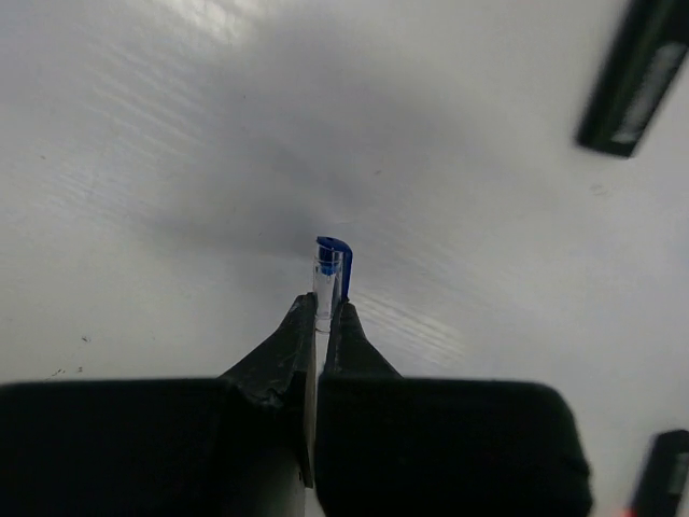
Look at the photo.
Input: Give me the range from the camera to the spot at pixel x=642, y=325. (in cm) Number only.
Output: 21.2
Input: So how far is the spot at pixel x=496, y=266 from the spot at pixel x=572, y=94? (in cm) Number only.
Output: 7.3
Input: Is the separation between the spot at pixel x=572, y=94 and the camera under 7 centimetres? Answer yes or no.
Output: No
